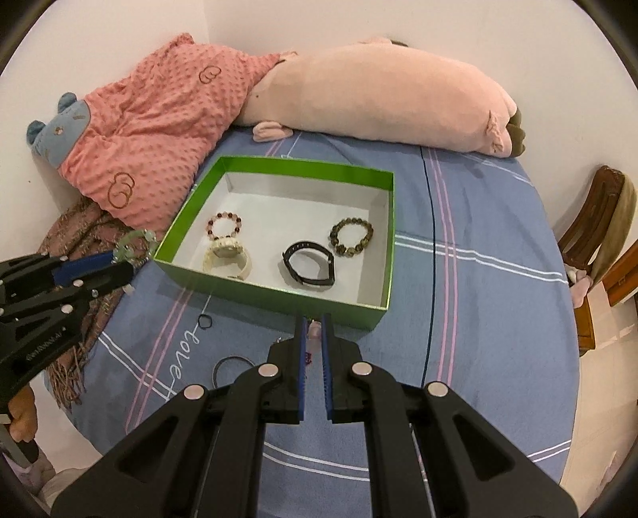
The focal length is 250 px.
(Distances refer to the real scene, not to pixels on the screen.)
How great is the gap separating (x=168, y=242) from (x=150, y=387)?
0.199m

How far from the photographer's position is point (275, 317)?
0.972 feet

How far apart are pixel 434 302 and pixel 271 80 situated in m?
0.555

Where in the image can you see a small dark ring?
(204,322)

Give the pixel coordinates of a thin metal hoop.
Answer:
(229,367)

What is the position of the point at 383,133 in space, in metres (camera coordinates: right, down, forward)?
(0.143, -0.265, 0.452)

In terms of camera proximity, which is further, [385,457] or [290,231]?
[290,231]

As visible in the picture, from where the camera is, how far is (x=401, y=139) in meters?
0.459

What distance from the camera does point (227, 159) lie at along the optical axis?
1.192 ft

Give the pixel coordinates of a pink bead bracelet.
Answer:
(315,331)

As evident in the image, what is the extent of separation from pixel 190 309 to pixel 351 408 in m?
0.299

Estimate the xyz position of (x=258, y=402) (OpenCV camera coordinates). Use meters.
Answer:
(-0.017, 0.043, 0.064)

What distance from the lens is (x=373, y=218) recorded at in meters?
0.369

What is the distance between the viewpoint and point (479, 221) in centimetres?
36.8

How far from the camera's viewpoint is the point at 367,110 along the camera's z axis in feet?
1.351

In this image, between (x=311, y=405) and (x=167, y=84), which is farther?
(x=167, y=84)

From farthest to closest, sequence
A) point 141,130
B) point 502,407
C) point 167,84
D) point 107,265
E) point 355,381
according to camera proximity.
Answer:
point 167,84 → point 141,130 → point 502,407 → point 107,265 → point 355,381

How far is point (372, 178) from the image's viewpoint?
33.8 centimetres

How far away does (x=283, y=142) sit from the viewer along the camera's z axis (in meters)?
0.496

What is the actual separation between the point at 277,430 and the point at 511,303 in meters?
0.371
